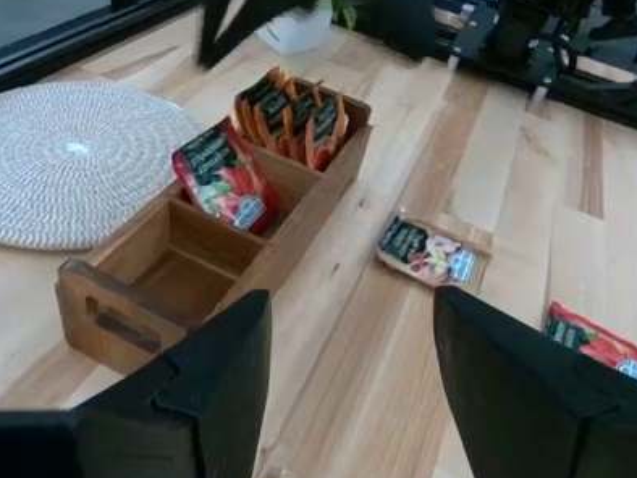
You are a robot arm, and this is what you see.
**Question:** Horizontally speaking, is the wooden tray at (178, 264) right of the tool tip? Answer yes or no.
**Answer:** No.

**Question:** Horizontally speaking, is the red tea sachet at (569, 328) right of the tool tip? Answer yes or no.
**Answer:** Yes.

**Question:** How far is the wooden tray beyond where the jaws currently end, along the gripper axis?
**Answer:** 7.7 inches.

**Question:** Going 20 inches along the direction the fingers point: short of the red tea sachet at (569, 328) still? Answer yes or no.
**Answer:** No.

